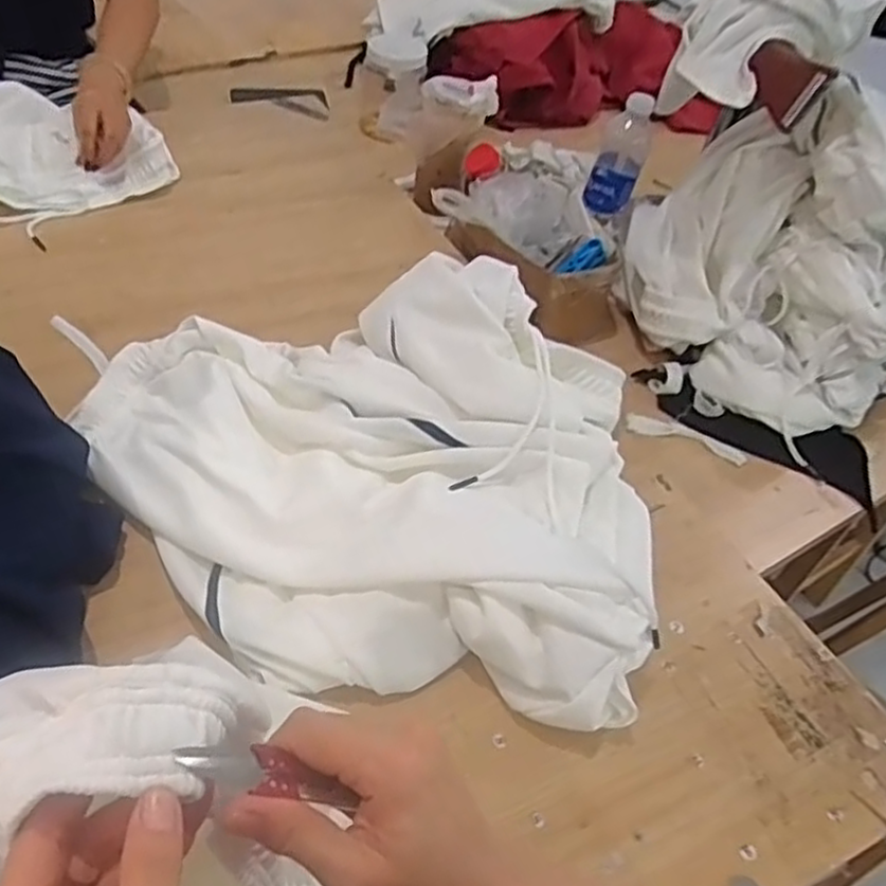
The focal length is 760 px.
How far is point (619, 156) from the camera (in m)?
0.920
